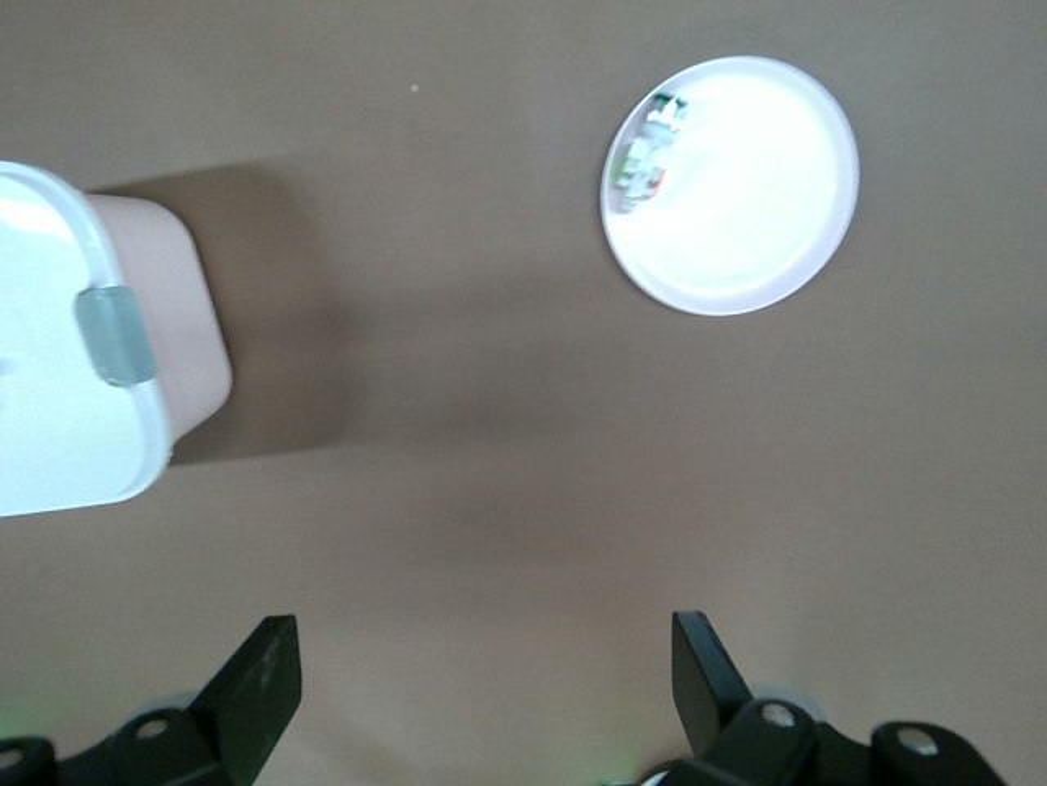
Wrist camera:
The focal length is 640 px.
[request] how wide would u say the plate is
Give it in millimeters.
[reply] 190 mm
[request] The plate is how far from the camera? Give it in millimeters.
[reply] 488 mm
